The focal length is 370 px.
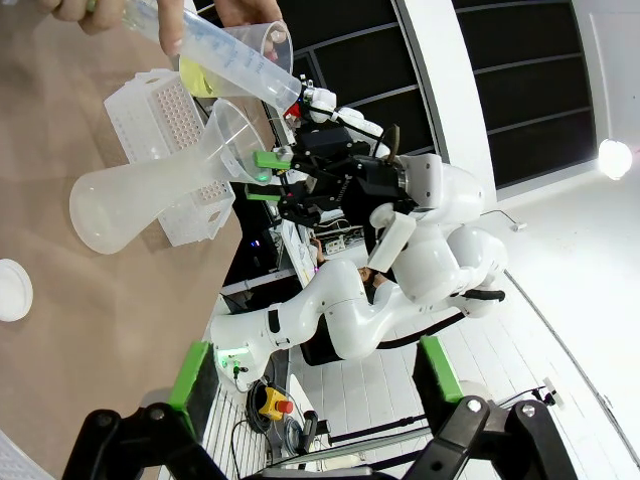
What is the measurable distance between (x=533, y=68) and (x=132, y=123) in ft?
16.77

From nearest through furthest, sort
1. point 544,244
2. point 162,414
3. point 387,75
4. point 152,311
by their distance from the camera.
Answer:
point 162,414 → point 152,311 → point 544,244 → point 387,75

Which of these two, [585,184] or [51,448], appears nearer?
[51,448]

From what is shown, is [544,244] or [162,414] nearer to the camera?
[162,414]

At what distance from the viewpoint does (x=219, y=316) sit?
90.2cm

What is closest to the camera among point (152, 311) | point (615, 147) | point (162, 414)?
point (162, 414)

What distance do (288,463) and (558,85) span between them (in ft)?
17.82

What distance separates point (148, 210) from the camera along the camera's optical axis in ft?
1.20

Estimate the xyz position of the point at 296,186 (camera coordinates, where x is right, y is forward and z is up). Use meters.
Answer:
(-0.028, 0.431, 0.064)

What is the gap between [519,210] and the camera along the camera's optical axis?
443.4cm

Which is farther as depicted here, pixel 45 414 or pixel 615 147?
pixel 615 147

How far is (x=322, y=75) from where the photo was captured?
414.6 cm

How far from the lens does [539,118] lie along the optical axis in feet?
13.89

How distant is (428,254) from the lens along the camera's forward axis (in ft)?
1.64

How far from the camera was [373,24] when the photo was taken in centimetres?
384.6

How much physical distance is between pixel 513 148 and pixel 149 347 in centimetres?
514.3

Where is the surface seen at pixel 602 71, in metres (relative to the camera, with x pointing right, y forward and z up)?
(4.082, 3.717, 2.454)

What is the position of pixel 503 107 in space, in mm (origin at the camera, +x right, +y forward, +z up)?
(2415, 4166, 1756)

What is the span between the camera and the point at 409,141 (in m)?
4.54

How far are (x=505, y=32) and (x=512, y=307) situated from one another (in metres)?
3.37

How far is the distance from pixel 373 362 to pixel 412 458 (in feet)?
9.21

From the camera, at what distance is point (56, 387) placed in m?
0.25

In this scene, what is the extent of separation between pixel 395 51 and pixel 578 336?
12.128 ft
